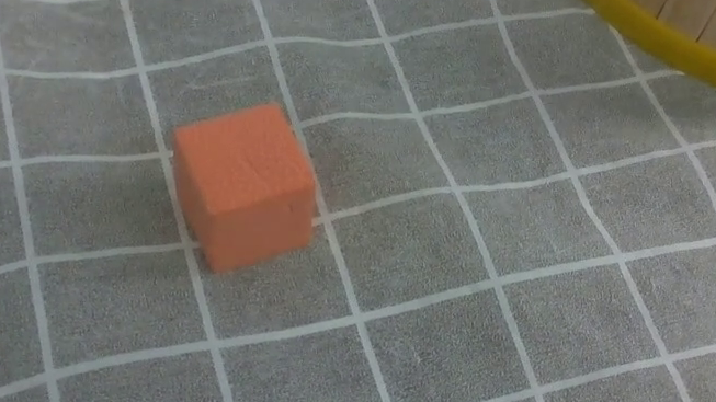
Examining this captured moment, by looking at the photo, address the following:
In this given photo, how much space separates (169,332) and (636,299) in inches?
6.13

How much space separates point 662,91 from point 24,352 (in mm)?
256

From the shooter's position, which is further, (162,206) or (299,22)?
(299,22)

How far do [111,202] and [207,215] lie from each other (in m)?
0.05

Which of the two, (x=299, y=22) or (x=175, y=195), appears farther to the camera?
(x=299, y=22)

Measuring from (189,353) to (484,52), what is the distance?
0.564 ft

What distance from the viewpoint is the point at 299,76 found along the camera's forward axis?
370 millimetres

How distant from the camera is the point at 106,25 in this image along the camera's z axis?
0.37 m

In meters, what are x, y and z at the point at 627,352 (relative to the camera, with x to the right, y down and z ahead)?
(0.088, 0.050, 0.322)

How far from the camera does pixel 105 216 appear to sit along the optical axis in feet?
1.06

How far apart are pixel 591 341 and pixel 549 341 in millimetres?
14

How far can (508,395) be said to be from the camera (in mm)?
306

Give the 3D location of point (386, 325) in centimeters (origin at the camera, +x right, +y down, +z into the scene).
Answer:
(0.9, 4.0, 31.4)

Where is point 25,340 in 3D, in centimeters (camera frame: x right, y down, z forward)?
(-9.9, 4.2, 29.4)

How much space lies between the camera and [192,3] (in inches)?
15.09

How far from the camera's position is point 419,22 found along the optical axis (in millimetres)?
395

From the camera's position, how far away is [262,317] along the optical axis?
309 mm

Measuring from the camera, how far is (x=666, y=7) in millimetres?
387

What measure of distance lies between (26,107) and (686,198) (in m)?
0.24

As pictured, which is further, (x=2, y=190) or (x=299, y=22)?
(x=299, y=22)

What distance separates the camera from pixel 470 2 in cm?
40.6
